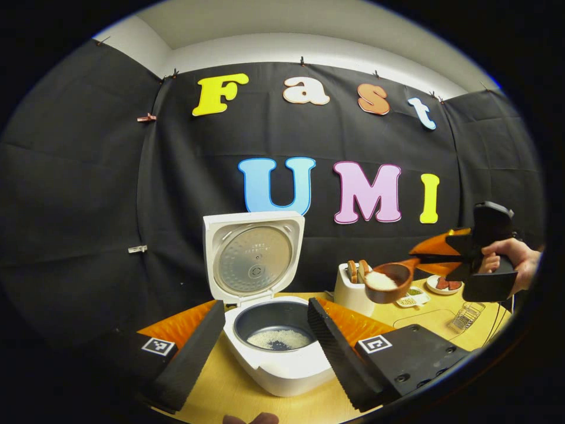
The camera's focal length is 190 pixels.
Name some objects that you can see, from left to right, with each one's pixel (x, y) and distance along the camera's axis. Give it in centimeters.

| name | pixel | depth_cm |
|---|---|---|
| colorful letter cutout | [213, 88] | 75.3 |
| white rice cooker | [251, 258] | 41.2 |
| colorful letter cutout | [256, 172] | 77.8 |
| white rice | [289, 339] | 37.8 |
| colorful letter cutout | [301, 90] | 72.9 |
| colorful letter cutout | [355, 186] | 74.6 |
| colorful letter cutout | [372, 99] | 68.5 |

